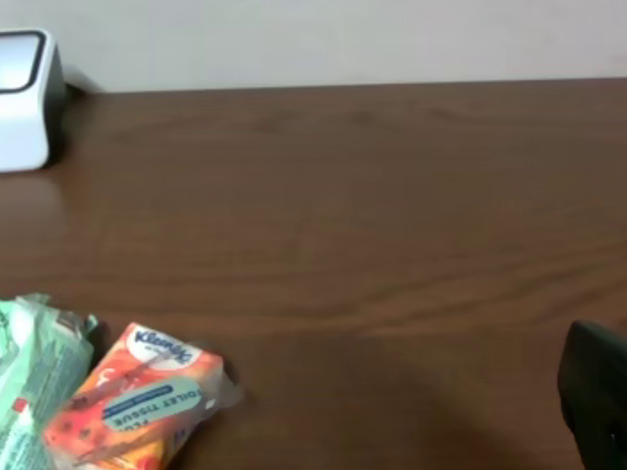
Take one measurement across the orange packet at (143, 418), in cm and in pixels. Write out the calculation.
Real span ≈ 5.0 cm
Opposite edges: (89, 374), (178, 447)
Span in the image = √((178 - 89)² + (447 - 374)²) = 115 px
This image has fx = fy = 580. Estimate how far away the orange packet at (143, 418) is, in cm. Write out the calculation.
Depth = focal length · real span / span in the image = 580 · 5.0 / 115 = 25.2 cm
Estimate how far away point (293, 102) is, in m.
0.575
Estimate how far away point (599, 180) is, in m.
0.434
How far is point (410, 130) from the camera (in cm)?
51.3
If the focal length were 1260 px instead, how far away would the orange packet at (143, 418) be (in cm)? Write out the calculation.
Depth = focal length · real span / span in the image = 1260 · 5.0 / 115 = 54.8 cm
